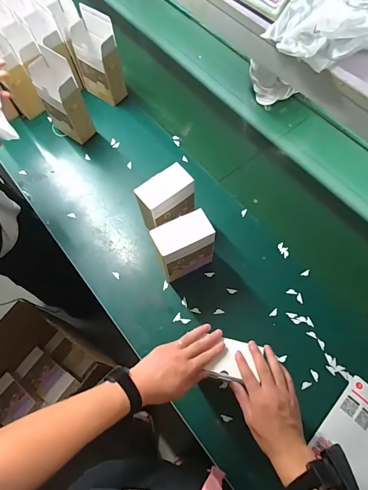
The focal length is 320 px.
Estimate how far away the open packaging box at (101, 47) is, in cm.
95.7
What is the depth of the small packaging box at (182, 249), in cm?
74.0
